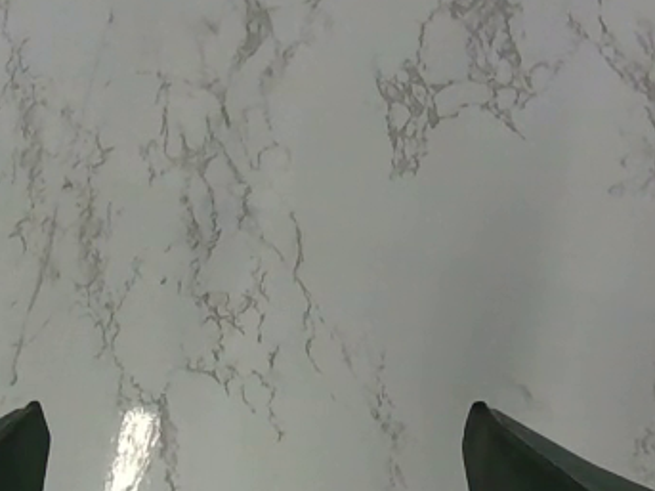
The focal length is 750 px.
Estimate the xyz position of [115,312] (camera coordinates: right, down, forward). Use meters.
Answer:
(-0.096, 0.030, 0.330)

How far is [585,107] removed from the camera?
32.7 centimetres

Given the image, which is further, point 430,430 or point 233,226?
point 233,226

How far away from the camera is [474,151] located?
32.8cm

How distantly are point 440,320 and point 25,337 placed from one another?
18.7 cm

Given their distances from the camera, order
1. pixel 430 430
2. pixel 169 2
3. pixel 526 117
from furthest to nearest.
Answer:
pixel 169 2 → pixel 526 117 → pixel 430 430

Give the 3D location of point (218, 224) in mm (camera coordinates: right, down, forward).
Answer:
(-49, -9, 333)

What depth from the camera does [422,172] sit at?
1.077ft

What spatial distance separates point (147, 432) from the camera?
0.32m

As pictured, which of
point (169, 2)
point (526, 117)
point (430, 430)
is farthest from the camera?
point (169, 2)

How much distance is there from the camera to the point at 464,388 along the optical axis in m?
0.31

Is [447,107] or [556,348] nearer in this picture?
[556,348]

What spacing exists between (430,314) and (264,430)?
0.09 meters

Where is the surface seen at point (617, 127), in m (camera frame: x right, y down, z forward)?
(0.118, -0.048, 0.323)

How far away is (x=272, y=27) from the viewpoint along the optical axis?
34.9 cm

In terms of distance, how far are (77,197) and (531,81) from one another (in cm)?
20.7

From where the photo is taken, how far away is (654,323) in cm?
30.6

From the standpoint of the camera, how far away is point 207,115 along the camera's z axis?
34.4cm

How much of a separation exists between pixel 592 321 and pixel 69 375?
0.741ft

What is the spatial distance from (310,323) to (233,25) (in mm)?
142

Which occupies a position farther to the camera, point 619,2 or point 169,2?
point 169,2

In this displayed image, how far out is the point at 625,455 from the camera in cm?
29.7

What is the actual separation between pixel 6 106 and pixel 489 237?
0.23 m
